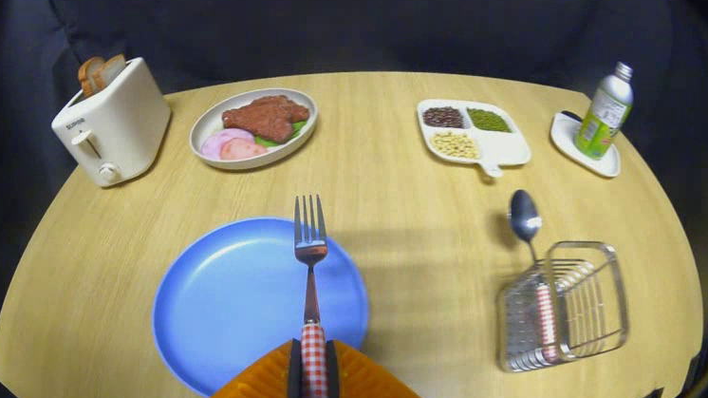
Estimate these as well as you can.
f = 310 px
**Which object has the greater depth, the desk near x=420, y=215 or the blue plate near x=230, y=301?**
The desk

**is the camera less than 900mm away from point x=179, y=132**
Yes

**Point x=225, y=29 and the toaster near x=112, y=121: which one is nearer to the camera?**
The toaster near x=112, y=121

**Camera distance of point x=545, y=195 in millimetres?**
351mm

